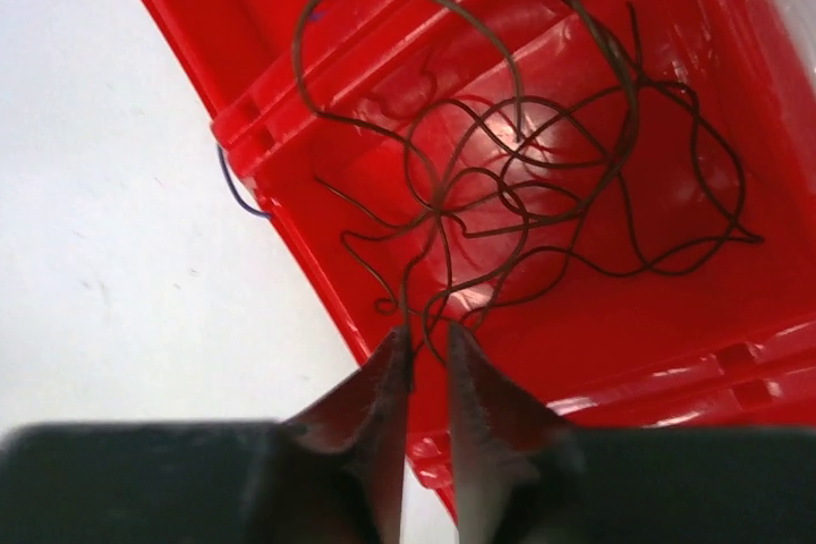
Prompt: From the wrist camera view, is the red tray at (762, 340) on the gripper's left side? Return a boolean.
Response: false

